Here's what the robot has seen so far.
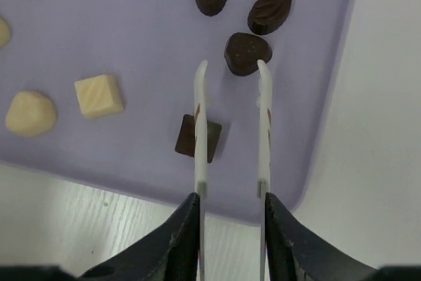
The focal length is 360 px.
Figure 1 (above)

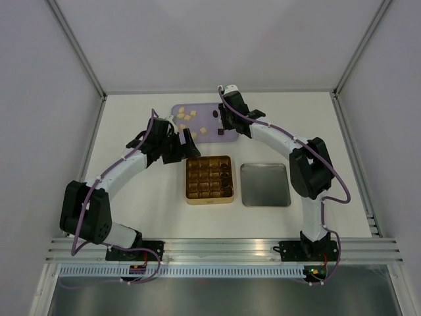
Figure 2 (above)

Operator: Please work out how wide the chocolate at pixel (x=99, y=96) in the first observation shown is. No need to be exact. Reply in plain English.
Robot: Something like 29 mm.
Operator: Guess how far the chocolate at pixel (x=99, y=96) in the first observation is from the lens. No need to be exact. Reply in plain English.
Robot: Roughly 246 mm.
